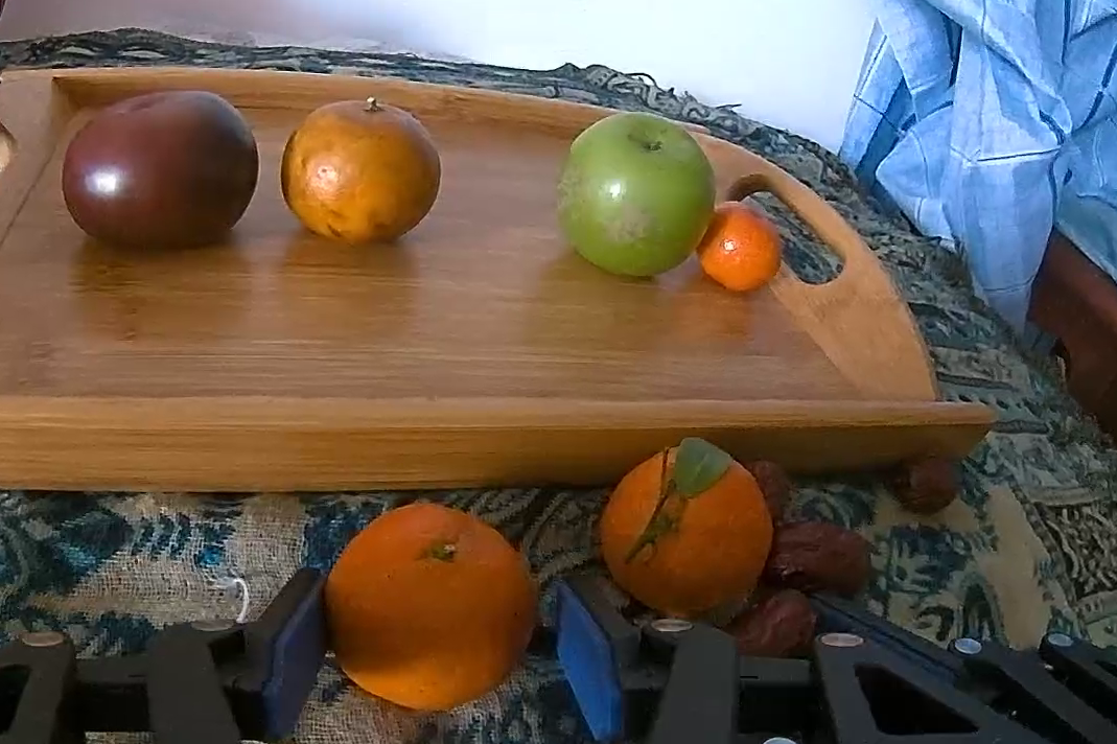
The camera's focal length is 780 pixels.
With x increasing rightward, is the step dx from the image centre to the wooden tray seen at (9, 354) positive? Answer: no
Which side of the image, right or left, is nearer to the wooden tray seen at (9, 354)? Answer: left
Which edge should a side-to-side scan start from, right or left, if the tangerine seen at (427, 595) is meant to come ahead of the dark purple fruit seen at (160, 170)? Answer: right
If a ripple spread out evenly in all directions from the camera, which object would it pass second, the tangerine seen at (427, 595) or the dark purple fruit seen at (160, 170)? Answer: the dark purple fruit
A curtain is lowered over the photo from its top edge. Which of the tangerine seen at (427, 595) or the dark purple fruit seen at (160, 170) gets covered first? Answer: the dark purple fruit
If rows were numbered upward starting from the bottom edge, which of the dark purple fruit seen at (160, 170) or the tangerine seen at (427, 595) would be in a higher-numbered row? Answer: the dark purple fruit
